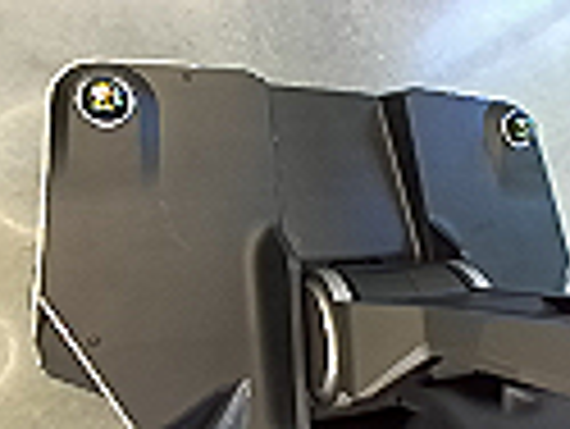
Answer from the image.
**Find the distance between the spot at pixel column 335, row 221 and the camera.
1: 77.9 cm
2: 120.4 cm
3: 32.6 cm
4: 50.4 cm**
4

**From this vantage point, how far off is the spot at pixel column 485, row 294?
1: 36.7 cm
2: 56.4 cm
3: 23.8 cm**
1

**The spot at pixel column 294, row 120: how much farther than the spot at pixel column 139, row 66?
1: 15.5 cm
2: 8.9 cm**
2

